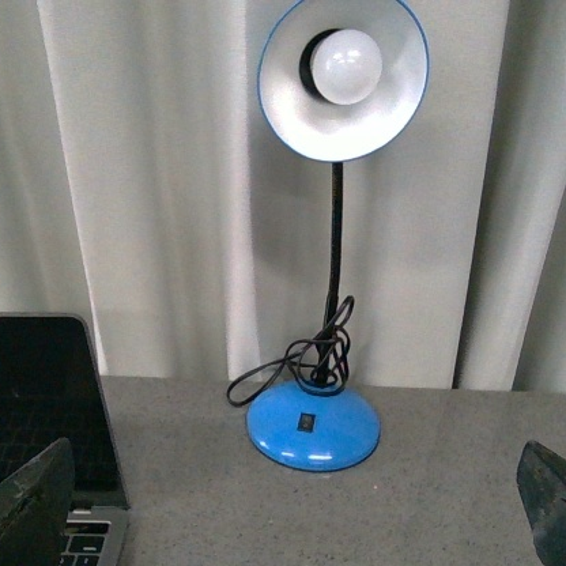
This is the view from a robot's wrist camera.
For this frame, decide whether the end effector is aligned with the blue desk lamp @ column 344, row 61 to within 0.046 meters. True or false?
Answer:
False.
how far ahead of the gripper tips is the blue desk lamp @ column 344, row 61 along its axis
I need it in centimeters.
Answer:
33.3
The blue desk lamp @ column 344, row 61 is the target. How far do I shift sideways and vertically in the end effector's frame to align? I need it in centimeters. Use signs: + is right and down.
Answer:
[6.1, -4.6]
